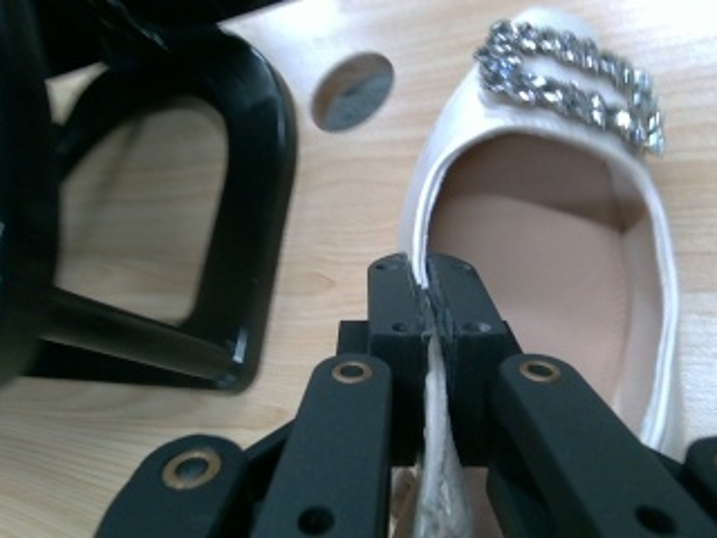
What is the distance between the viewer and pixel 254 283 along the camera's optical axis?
22.3 centimetres

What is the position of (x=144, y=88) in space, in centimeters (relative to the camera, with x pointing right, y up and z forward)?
(-15.1, 12.8, 34.9)

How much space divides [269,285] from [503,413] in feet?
0.559

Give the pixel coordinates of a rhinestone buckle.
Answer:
(570, 77)

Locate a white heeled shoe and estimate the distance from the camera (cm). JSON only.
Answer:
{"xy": [563, 225], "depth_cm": 16.6}

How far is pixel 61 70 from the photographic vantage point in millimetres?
426

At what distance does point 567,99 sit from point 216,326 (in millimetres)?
168

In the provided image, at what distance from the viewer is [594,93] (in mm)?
132

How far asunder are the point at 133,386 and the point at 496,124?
0.220m

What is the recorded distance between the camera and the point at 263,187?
0.801ft

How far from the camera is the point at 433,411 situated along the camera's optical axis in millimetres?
83

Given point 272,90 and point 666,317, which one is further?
point 272,90

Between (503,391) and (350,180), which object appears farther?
(350,180)

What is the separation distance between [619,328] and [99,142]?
0.367m

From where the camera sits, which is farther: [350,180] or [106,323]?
[350,180]

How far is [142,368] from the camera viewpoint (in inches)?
9.34

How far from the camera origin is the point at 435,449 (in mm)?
82

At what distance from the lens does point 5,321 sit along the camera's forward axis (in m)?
0.138

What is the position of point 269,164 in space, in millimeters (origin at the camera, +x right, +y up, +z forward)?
(-44, 53, 248)
